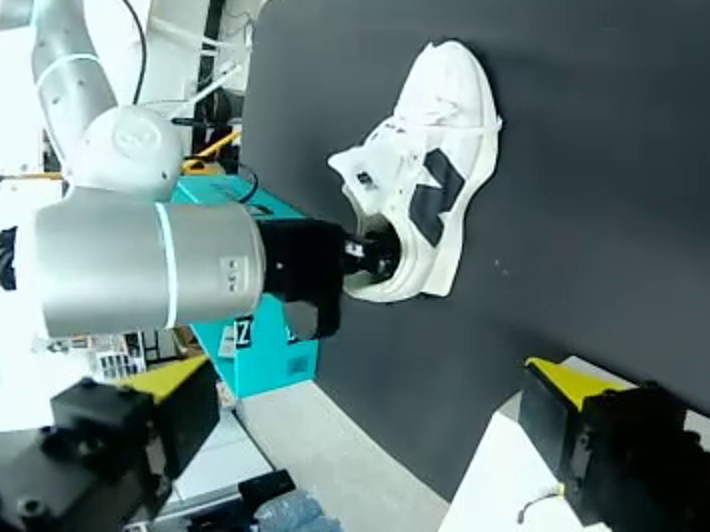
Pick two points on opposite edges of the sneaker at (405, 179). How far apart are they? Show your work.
Actual size ≈ 28.3 cm
Edge pixels: (362, 299), (456, 42)
Apparent size = sqrt((456 - 362)^2 + (299 - 42)^2) = 274 px
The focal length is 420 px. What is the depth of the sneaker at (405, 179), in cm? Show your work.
Distance from the camera = focal length * actual size / apparent size = 420 * 28.3 / 274 = 43.4 cm
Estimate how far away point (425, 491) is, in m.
1.591
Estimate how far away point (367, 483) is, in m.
1.924
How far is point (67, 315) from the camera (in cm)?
22.5
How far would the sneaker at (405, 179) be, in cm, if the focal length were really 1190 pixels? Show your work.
Distance from the camera = focal length * actual size / apparent size = 1190 * 28.3 / 274 = 122.9 cm
